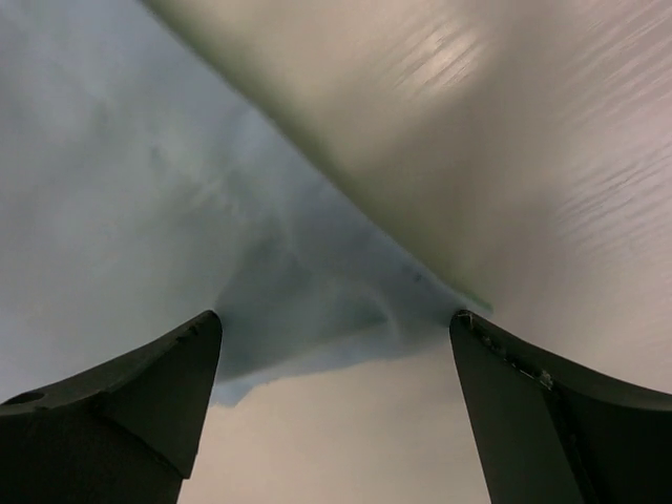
the surface at (356, 431) distance from lens: 21.1 centimetres
the surface at (533, 408) camera depth: 8.6 centimetres
the surface at (526, 205) or the surface at (592, 79) farther away: the surface at (526, 205)
the surface at (468, 163) z-depth: 13.6 centimetres
spatial distance the surface at (356, 431) to the surface at (446, 165): 14.3 centimetres
real distance the surface at (590, 268) to the surface at (526, 205): 3.2 centimetres
